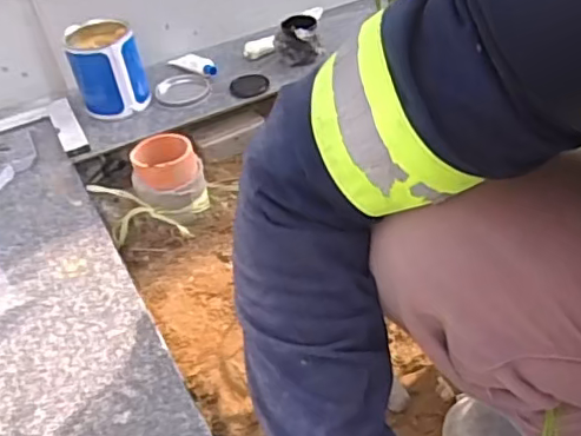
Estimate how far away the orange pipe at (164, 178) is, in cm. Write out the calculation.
Endpoints: (169, 132), (169, 213)
Real span ≈ 11.3 cm
Apparent span = 213 - 132 = 81 px
Focal length ≈ 660 px
Depth = focal length × real span / apparent span = 660 × 11.3 / 81 = 92.1 cm
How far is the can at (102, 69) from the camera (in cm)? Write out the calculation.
Endpoints: (91, 19), (122, 118)
Real span ≈ 16.0 cm
Apparent span = √((122 - 91)² + (118 - 19)²) = 104 px
Depth = focal length × real span / apparent span = 660 × 16.0 / 104 = 101.5 cm
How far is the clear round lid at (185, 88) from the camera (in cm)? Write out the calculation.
Endpoints: (154, 95), (210, 85)
Real span ≈ 9.4 cm
Apparent span = √((210 - 154)² + (95 - 85)²) = 57 px
Depth = focal length × real span / apparent span = 660 × 9.4 / 57 = 108.8 cm
